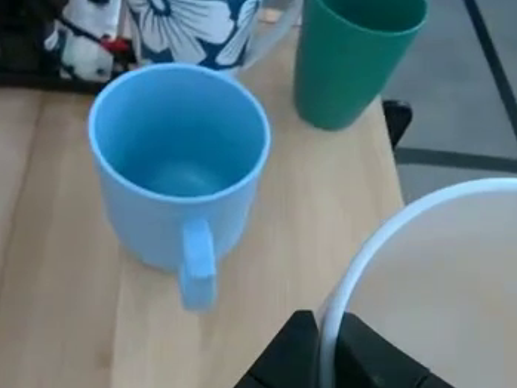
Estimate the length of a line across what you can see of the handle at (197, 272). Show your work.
Physical size ≈ 4.5 cm
Endpoints: (197, 219), (197, 310)
Size in pixels = 310 - 219 = 91 px
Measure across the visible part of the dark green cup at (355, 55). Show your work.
Physical size ≈ 6.6 cm
Endpoints: (299, 47), (397, 61)
Size in pixels = sqrt((397 - 299)^2 + (61 - 47)^2) = 99 px
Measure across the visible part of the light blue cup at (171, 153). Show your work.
Physical size ≈ 10.8 cm
Endpoints: (138, 256), (201, 66)
Size in pixels = sqrt((201 - 138)^2 + (256 - 66)^2) = 200 px
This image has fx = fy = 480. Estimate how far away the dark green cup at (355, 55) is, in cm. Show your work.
Depth = focal length * physical size / size in pixels = 480 * 6.6 / 99 = 32.0 cm
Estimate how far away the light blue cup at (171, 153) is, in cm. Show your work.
Depth = focal length * physical size / size in pixels = 480 * 10.8 / 200 = 25.9 cm
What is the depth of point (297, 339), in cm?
8.8
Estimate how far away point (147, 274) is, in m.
0.289
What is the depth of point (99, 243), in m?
0.447
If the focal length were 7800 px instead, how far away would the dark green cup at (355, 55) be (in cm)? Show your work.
Depth = focal length * physical size / size in pixels = 7800 * 6.6 / 99 = 520.0 cm
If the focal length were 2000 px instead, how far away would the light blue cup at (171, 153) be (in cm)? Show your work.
Depth = focal length * physical size / size in pixels = 2000 * 10.8 / 200 = 108.0 cm
